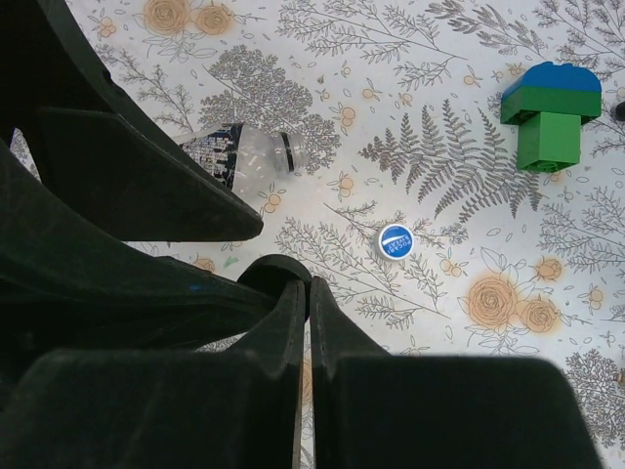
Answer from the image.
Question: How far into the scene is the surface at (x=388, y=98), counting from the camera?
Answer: roughly 325 millimeters

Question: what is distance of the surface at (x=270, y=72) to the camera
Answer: roughly 324 millimeters

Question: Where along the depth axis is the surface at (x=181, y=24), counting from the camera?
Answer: roughly 326 millimeters

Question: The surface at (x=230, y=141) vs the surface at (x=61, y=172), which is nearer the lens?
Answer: the surface at (x=61, y=172)

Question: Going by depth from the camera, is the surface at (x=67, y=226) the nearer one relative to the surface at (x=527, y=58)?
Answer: yes

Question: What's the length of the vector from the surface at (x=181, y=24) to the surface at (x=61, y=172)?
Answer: roughly 264 millimeters

